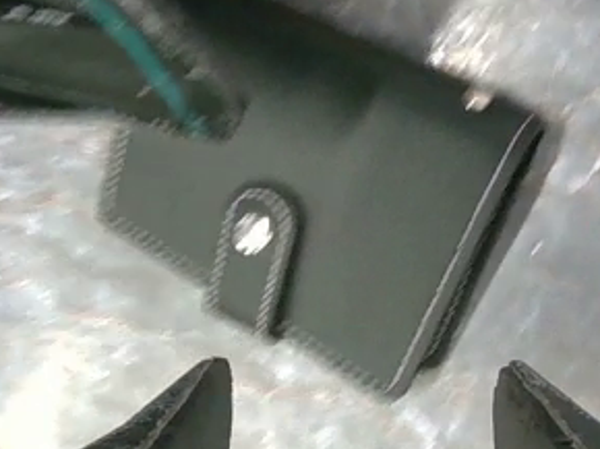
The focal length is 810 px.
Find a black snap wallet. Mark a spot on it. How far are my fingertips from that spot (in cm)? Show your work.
Where the fingertips would meet: at (359, 378), depth ≈ 14.9 cm
Black snap wallet: at (340, 222), depth ≈ 20.6 cm
Forward = object depth - fingertip depth = 20.6 - 14.9 = 5.7 cm
Right of the fingertips ≈ -0.6 cm
Down from the fingertips ≈ -3.3 cm
Total distance = √(forward² + right² + down²) = √(5.7² + (-0.6)² + (-3.3)²) = 6.6 cm
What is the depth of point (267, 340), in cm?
23.6
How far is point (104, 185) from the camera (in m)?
0.23
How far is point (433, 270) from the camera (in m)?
0.20
